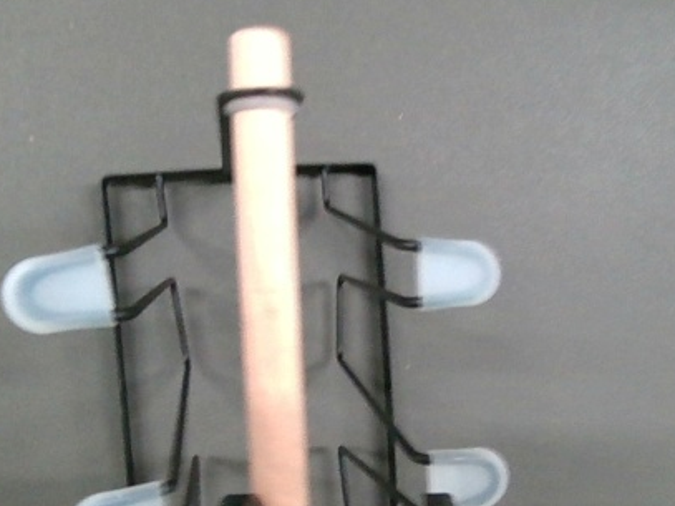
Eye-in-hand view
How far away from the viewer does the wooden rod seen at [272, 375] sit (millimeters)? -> 154 millimeters
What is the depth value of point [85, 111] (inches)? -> 12.6 inches
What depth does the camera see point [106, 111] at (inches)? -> 12.6 inches
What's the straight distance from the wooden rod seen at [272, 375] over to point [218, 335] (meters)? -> 0.181 meters
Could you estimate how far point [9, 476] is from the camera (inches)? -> 12.1 inches
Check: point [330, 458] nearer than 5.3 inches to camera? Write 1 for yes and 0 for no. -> 0
